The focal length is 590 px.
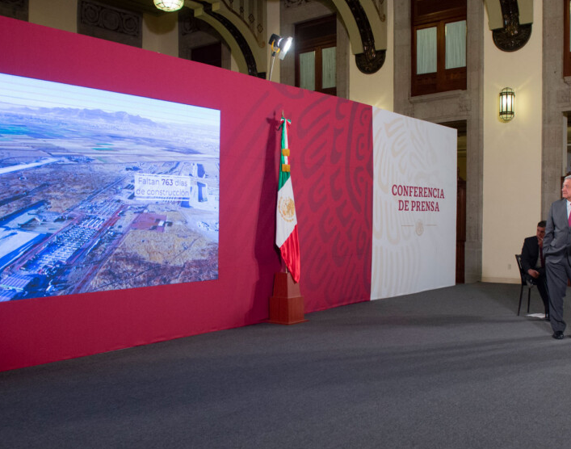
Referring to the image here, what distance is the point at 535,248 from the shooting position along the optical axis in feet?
21.8

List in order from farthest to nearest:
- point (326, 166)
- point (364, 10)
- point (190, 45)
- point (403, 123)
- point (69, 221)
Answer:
point (190, 45) > point (364, 10) > point (403, 123) > point (326, 166) > point (69, 221)

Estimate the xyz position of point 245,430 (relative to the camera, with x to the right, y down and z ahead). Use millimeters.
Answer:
(-213, 1084, 3110)

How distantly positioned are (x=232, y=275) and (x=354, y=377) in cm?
222

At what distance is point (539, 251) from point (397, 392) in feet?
12.2

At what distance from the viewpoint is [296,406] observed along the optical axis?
351 centimetres

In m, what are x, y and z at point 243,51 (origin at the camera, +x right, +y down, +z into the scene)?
(-0.97, -4.02, 13.60)

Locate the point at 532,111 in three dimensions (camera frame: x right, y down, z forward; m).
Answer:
(4.24, -1.95, 10.07)

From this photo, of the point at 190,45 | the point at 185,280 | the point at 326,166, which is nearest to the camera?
the point at 185,280

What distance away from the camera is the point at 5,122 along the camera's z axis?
4.25m

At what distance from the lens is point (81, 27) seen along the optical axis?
43.0 ft

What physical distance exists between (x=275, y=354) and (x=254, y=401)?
126 centimetres

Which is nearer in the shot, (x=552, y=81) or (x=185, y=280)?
(x=185, y=280)

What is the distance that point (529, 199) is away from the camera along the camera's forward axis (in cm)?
1015

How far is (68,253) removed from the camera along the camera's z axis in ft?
15.2

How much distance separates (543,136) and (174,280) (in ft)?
24.0

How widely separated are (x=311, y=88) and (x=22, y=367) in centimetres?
982

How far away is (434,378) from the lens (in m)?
4.13

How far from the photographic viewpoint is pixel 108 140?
4882 millimetres

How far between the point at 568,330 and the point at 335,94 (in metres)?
7.86

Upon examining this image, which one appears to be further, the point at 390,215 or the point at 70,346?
the point at 390,215

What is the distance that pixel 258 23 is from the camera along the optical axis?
526 inches

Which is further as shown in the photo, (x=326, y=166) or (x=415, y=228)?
(x=415, y=228)
